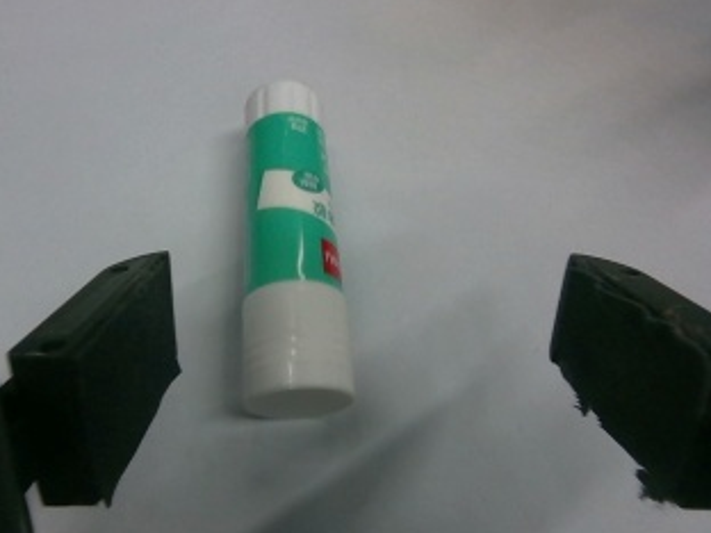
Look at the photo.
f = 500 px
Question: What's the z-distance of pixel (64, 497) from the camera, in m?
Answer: 0.067 m

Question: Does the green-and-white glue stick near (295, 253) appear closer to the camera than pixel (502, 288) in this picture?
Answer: yes

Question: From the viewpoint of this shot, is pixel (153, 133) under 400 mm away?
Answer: yes

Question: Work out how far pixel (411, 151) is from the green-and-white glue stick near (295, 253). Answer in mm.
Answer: 79 mm

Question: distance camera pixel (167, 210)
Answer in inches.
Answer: 5.8 in

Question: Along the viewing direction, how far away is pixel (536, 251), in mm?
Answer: 165 mm

